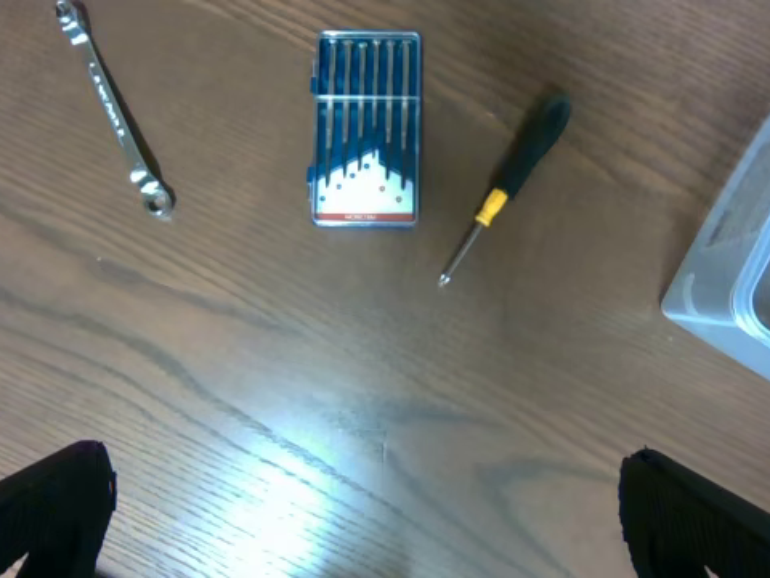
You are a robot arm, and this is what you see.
TCP centering move for the black-and-yellow screwdriver @ column 544, row 127: right: 12 cm, then up: 2 cm
the silver wrench @ column 159, row 201 side relative to gripper (left/right): left
remaining stroke from the jaw tips to the silver wrench @ column 159, row 201: 28 cm
